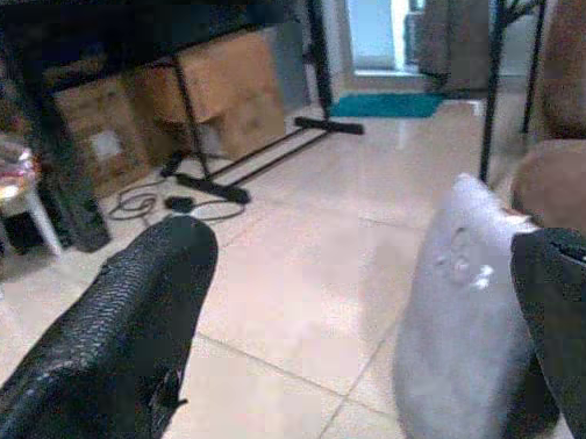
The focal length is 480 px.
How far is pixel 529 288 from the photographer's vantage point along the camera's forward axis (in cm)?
9.3

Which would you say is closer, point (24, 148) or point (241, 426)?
point (241, 426)

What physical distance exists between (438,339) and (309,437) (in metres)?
0.28

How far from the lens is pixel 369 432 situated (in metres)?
0.74

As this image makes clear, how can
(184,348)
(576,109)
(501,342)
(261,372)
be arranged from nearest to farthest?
(184,348)
(501,342)
(576,109)
(261,372)

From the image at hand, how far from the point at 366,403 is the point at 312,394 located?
9.6cm

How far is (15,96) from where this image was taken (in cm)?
118.2

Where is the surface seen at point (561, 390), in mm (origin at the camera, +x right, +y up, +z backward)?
(48, -31, -82)

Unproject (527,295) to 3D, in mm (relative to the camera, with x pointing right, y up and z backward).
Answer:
(48, -16, -94)

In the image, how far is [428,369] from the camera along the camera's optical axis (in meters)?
0.63

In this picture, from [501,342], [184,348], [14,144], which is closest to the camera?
[184,348]

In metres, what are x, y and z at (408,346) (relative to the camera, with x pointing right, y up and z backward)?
(0.171, -0.188, -0.689)

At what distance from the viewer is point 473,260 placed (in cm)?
56.4

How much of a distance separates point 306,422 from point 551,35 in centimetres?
72.2

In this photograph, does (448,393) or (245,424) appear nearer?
(448,393)

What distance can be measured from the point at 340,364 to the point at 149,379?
83.7cm

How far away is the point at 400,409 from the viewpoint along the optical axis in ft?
2.43

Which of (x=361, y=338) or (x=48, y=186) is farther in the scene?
(x=48, y=186)

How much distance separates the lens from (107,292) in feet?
0.23

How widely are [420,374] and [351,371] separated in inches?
8.42

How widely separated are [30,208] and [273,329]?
778mm

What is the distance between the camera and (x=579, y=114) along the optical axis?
2.246 ft

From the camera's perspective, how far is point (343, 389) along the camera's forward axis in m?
0.81
